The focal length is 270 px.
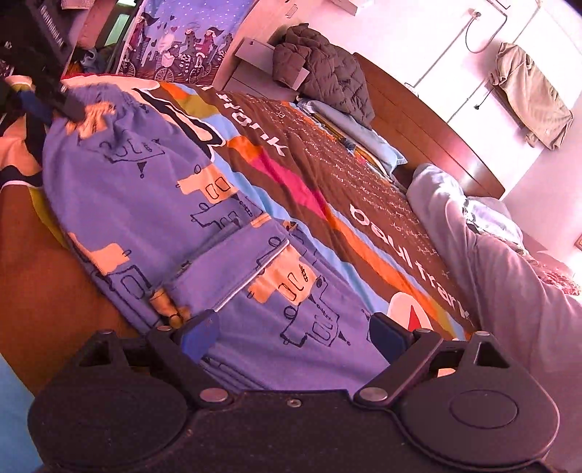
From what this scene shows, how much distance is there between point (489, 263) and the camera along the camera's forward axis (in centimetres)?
59.1

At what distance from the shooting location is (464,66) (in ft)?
4.391

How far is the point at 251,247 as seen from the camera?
209 millimetres

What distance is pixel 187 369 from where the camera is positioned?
0.065 meters

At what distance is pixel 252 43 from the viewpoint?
114.8 cm

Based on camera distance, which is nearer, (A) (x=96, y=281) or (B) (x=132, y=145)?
(A) (x=96, y=281)

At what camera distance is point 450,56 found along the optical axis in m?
1.342

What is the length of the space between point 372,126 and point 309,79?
617mm

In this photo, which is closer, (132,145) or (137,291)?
(137,291)

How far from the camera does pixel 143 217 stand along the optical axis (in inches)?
6.35

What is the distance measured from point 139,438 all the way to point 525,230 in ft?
6.485

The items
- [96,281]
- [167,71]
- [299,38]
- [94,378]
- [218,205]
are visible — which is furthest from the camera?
[299,38]

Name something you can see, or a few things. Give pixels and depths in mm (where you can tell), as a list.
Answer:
- pants (174, 215): 184 mm
- bedspread (363, 203)

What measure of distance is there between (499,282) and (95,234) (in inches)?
28.78

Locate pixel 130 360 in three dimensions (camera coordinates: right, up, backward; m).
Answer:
(-0.055, -0.037, -0.074)

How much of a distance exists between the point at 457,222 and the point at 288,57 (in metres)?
1.098

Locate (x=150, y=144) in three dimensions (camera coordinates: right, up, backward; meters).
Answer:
(-0.115, 0.085, -0.184)

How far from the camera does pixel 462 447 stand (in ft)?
0.111
